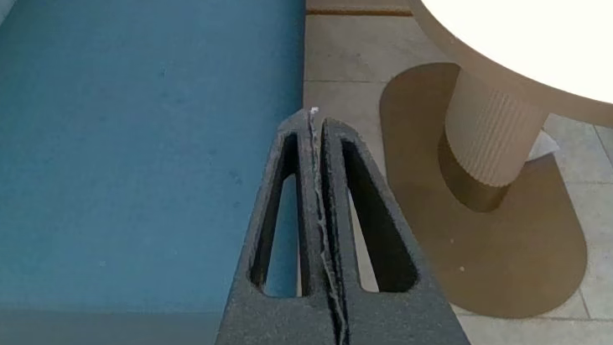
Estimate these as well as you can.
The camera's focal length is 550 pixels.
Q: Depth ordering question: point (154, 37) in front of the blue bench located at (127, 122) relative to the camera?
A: no
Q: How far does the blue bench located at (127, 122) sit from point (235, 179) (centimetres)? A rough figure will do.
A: roughly 18 cm
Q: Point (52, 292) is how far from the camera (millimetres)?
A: roughly 543 mm
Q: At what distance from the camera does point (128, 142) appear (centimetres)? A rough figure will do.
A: roughly 68 cm
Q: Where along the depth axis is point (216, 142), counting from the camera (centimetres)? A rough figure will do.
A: roughly 69 cm
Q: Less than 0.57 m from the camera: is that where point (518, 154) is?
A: no
